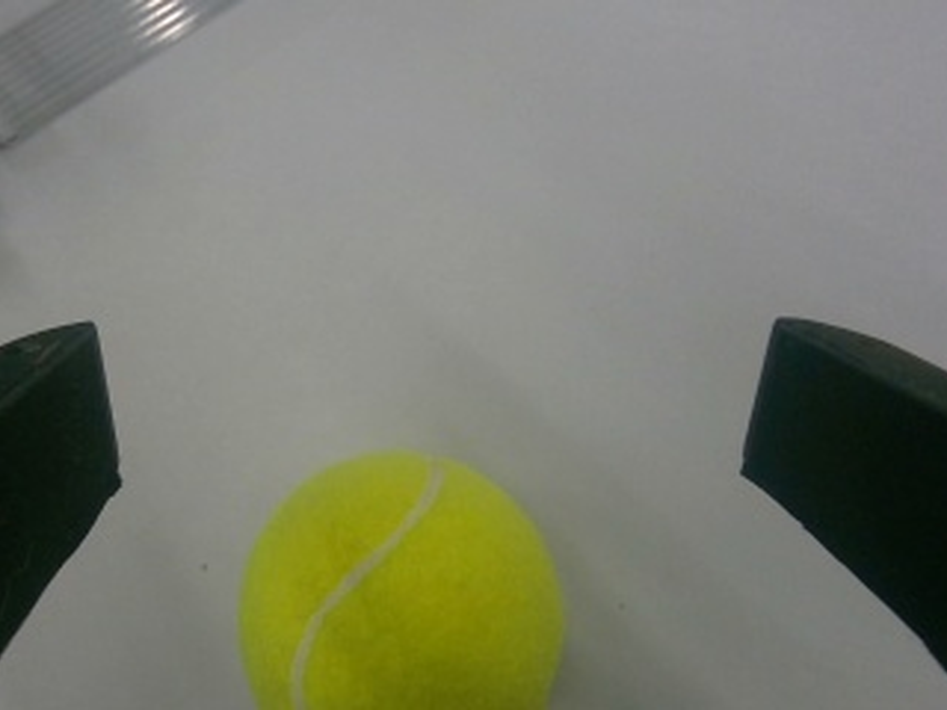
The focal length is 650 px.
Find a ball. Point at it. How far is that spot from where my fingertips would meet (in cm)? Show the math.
Where the fingertips would meet: at (434, 392), depth ≈ 11.2 cm
Ball: at (400, 584), depth ≈ 10.8 cm
Forward = object depth - fingertip depth = 10.8 - 11.2 = -0.4 cm
Right of the fingertips ≈ -0.6 cm
Down from the fingertips ≈ 3.2 cm
Straight-line distance = √(forward² + right² + down²) = √((-0.4)² + (-0.6)² + 3.2²) = 3.3 cm
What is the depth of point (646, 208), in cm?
21.6
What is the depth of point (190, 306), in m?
0.233
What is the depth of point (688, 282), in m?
0.199
